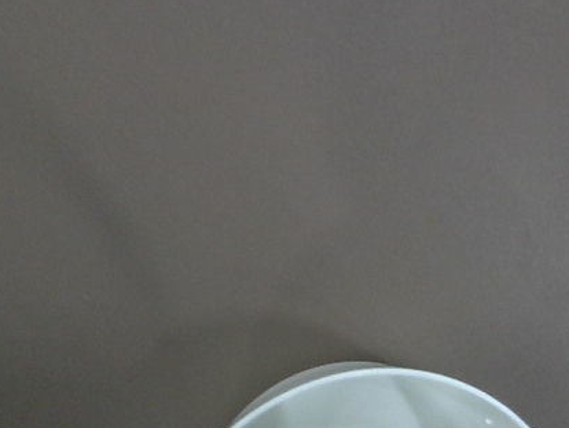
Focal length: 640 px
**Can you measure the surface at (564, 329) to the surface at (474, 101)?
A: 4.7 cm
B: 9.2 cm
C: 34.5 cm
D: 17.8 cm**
B

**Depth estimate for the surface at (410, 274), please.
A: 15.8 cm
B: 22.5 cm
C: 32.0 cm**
B

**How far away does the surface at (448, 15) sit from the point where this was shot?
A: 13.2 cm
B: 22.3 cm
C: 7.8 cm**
B

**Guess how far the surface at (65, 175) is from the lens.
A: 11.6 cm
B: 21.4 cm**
B

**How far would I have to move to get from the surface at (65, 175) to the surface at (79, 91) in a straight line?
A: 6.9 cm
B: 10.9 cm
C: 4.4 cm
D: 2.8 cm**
D

